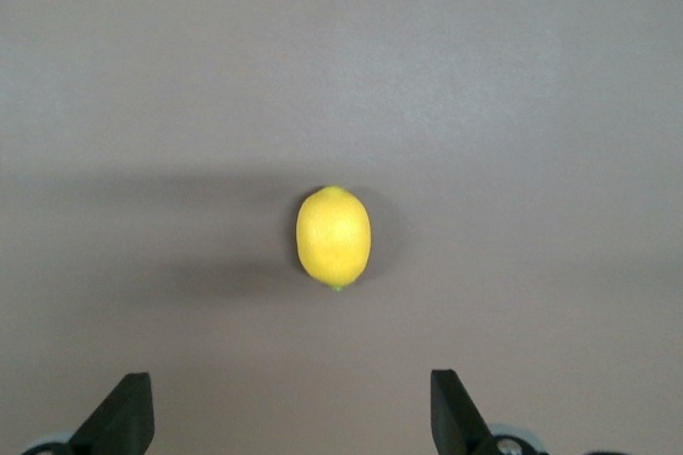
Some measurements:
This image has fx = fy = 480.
How distant is the lemon at column 333, row 221 from the gripper fingertips, in millimeters? A rough figure will do. Say it as you would aloud.

two hundred twenty-nine millimetres

